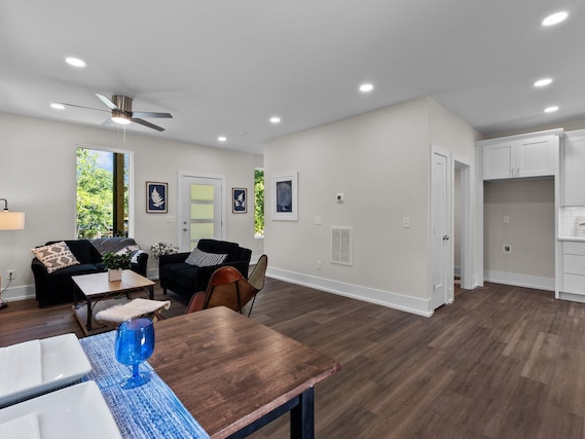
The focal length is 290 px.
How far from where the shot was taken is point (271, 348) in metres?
0.97

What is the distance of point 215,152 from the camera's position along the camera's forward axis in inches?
256

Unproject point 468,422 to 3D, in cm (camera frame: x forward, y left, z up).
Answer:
(181, -109, -126)

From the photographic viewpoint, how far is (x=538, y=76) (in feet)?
10.1

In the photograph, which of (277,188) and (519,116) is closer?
(519,116)

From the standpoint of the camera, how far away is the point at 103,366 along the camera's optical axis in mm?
842

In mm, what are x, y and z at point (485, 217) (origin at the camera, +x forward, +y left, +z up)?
(5305, -3516, 38)

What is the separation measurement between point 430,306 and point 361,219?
1453mm

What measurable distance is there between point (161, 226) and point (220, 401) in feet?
18.2

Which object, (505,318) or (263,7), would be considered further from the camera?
(505,318)

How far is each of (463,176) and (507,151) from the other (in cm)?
74

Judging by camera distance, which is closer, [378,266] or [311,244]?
[378,266]

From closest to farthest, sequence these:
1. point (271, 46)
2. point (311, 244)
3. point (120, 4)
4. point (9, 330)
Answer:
point (120, 4), point (271, 46), point (9, 330), point (311, 244)

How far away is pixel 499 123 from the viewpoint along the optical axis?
465 centimetres

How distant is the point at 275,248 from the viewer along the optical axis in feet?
18.9

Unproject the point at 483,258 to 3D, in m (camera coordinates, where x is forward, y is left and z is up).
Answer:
(5.29, -3.47, -0.71)

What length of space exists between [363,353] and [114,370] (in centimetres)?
230

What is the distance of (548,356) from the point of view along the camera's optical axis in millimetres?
2601

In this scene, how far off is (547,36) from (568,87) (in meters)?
1.40

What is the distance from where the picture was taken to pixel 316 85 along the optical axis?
335 centimetres

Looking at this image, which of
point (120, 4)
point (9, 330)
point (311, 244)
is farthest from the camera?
point (311, 244)

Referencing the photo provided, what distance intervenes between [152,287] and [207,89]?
2.40 meters

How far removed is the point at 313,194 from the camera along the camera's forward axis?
5015mm
